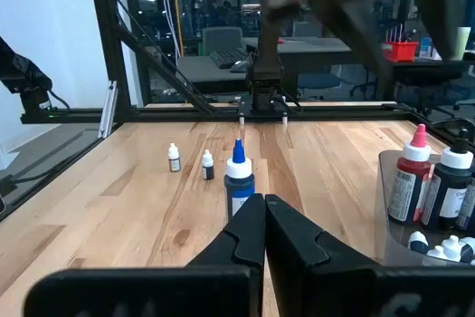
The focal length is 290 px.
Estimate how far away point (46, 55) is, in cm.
301.2
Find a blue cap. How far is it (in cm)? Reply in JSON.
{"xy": [238, 158], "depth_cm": 31.3}
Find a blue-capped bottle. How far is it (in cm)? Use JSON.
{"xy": [238, 180], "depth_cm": 31.4}
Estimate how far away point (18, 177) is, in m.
0.450
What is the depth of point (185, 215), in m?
0.395
